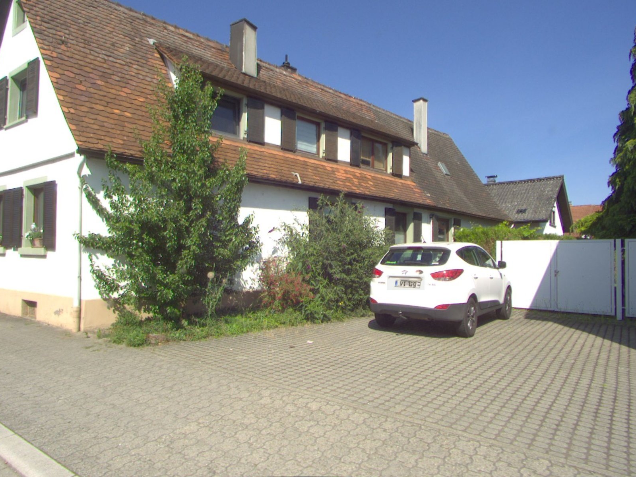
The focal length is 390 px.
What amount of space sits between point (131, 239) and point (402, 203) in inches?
333

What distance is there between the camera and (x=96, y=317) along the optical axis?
6903 millimetres

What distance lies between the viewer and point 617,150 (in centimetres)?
1410

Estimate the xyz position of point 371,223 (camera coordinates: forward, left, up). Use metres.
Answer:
(10.03, -1.37, 0.37)

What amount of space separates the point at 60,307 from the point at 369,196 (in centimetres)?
815

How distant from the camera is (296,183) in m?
9.82

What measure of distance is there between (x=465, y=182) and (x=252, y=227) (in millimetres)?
13784

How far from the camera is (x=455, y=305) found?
21.3 ft

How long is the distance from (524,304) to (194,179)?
365 inches

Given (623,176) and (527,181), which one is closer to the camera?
(623,176)

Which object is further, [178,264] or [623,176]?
[623,176]

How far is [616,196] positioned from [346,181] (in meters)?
9.20

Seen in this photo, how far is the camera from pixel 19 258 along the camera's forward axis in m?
8.42

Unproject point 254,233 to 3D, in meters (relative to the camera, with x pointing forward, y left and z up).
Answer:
(7.87, 1.28, 0.10)

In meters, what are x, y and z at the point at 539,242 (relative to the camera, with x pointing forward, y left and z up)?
(12.90, -7.14, -0.14)

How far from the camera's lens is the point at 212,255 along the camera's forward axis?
7.30 metres

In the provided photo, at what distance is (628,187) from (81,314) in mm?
15262

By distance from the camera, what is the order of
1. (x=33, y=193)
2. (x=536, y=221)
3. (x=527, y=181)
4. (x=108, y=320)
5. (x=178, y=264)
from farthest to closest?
(x=527, y=181)
(x=536, y=221)
(x=33, y=193)
(x=108, y=320)
(x=178, y=264)

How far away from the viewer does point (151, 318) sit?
24.6 ft

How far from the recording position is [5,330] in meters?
6.77

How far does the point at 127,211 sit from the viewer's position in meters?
6.81

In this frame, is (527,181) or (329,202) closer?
(329,202)

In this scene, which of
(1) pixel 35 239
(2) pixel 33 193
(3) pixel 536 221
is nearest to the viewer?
(1) pixel 35 239
